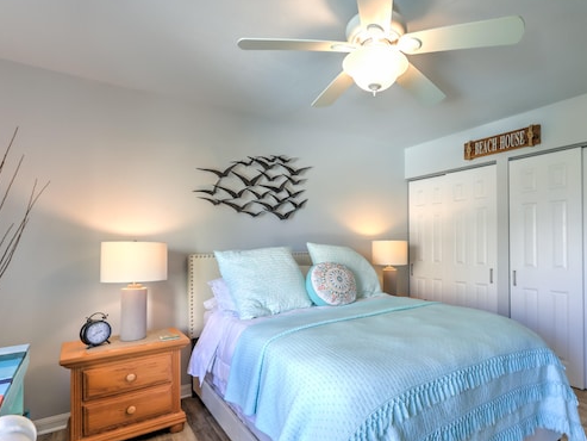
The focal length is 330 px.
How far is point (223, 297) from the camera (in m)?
2.320
